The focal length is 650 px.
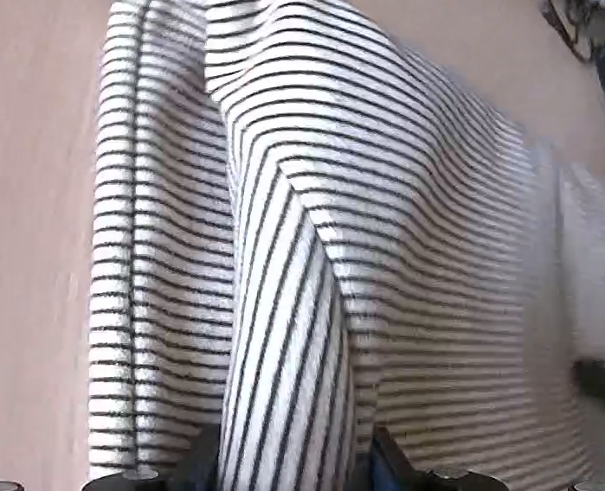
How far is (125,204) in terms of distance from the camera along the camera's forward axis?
15.2 centimetres

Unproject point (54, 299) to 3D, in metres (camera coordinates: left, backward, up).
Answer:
(0.078, -0.193, -0.016)

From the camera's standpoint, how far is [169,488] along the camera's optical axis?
103 mm

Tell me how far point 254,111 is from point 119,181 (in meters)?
0.038

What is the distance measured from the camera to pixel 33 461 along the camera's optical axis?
172 millimetres

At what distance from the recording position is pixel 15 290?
7.28 inches

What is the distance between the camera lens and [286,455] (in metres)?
0.132

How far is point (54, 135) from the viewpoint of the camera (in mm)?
204

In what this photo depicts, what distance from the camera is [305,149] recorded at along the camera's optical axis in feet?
0.522

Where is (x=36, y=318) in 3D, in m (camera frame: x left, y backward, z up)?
(0.082, -0.187, -0.022)

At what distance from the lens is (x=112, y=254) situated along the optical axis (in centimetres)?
14.7

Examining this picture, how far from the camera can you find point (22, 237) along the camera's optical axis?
19.0 centimetres

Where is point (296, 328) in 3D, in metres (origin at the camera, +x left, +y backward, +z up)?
(0.001, -0.137, -0.018)
